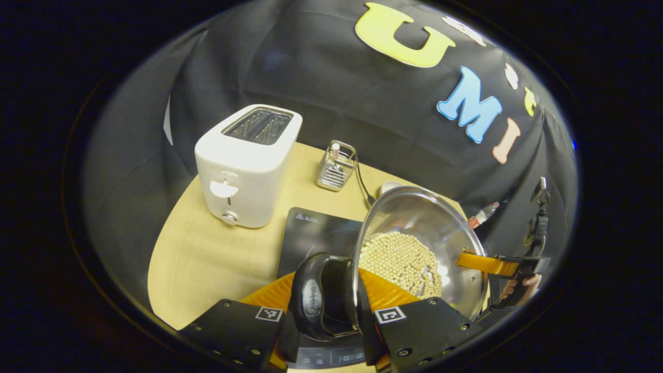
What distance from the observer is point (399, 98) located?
43.0cm

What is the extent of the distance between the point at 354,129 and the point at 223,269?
0.559 meters

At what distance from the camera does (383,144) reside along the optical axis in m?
0.567

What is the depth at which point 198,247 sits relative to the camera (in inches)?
7.84

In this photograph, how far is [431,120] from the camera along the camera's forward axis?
18.82 inches

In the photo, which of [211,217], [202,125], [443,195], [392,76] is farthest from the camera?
[443,195]

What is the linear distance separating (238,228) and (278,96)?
1.441 feet

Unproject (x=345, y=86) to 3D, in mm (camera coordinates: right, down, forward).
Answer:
(44, -353, 408)

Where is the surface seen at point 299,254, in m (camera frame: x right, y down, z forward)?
(-0.047, 0.112, 0.231)

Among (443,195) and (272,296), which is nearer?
(272,296)

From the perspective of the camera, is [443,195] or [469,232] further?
[443,195]

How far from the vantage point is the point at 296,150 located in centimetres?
51.7

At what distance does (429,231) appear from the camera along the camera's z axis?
0.804 feet

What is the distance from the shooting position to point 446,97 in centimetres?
39.6

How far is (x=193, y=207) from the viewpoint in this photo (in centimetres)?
24.6

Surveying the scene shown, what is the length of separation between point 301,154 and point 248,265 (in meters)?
0.397

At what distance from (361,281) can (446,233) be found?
228mm

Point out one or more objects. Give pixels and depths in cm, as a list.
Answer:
- pot (420,244): 24.1 cm
- induction cooktop (315,233): 27.0 cm
